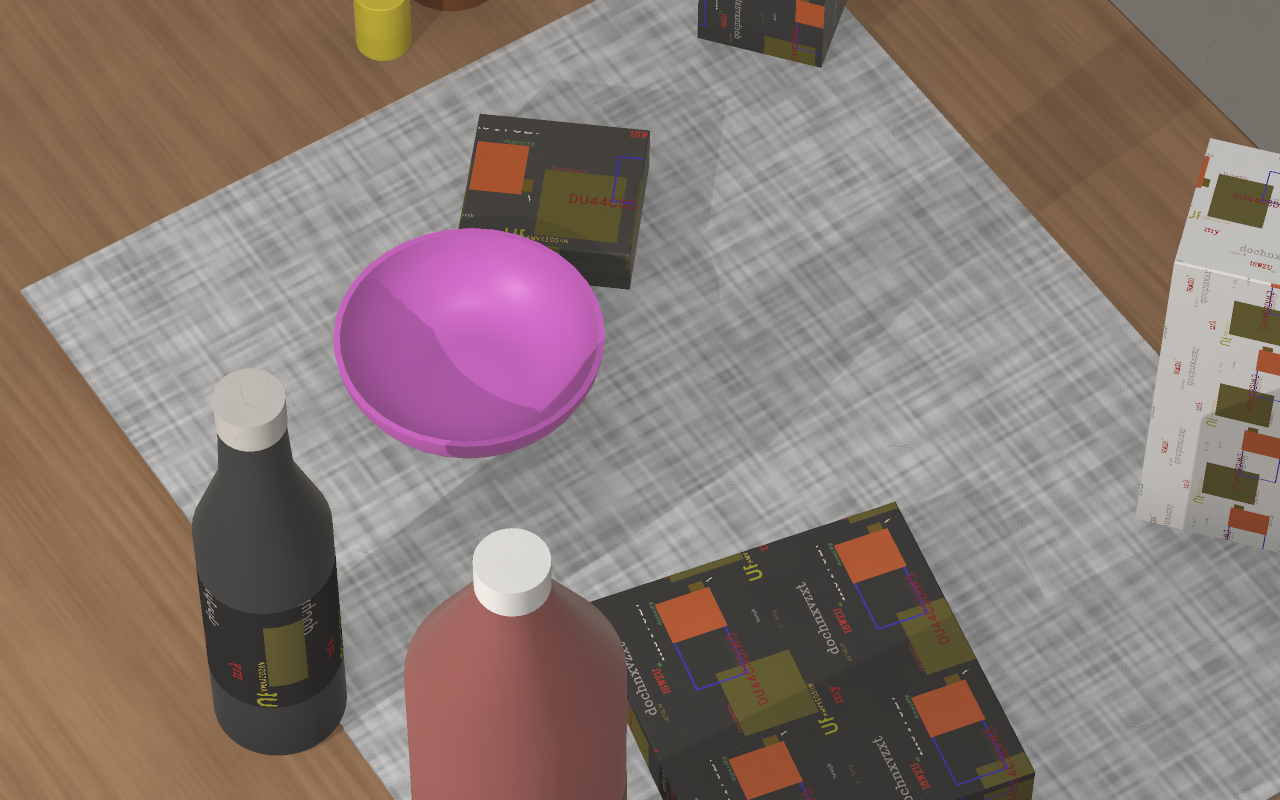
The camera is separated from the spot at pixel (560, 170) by 7.7 feet.
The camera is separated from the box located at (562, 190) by 7.6 feet.
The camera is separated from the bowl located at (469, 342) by 7.6 feet.
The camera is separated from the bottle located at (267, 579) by 6.8 feet.
